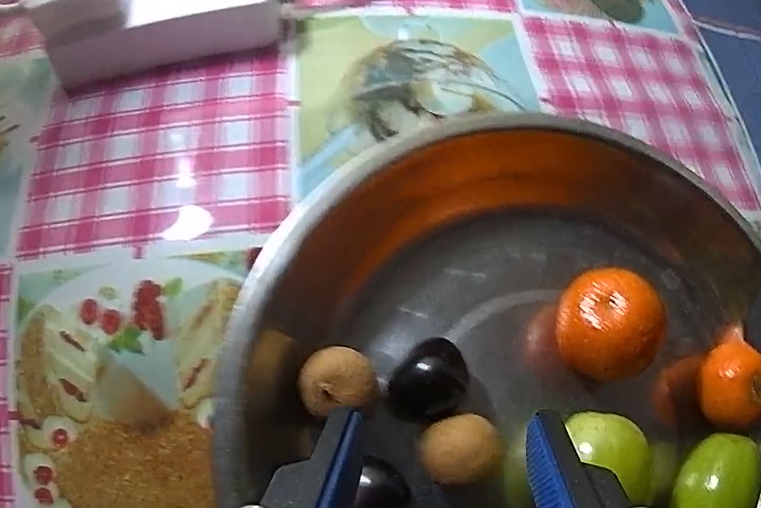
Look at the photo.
Q: Suppose a pointer is wrongly resting on the tangerine seen at 609,315 instead of the white power strip seen at 107,16. To fix it, should it slide left or right in the picture?
A: Left.
Q: With x increasing toward the image's left edge, which of the dark fruit seen at 428,386 or the white power strip seen at 107,16 has the larger x?
A: The white power strip.
Q: If a detector's box for the dark fruit seen at 428,386 landed squarely on the tangerine seen at 609,315, is the box displaced to the left or right of where it belongs?
A: Right.
